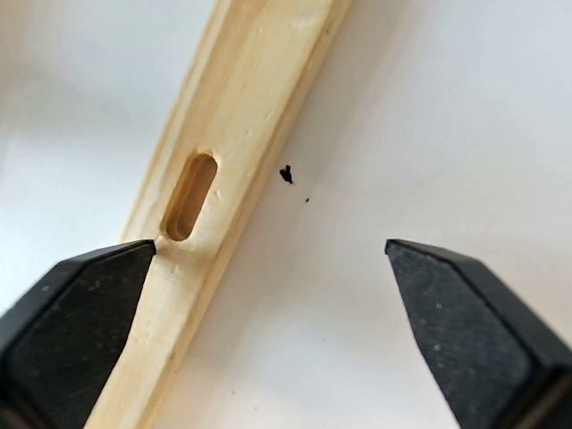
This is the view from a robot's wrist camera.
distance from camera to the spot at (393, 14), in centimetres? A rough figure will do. 10
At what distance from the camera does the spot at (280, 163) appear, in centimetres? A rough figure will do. 11
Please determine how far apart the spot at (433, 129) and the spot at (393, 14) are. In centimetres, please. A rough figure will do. 4
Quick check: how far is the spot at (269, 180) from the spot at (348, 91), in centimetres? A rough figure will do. 4
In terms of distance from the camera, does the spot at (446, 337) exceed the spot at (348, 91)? no
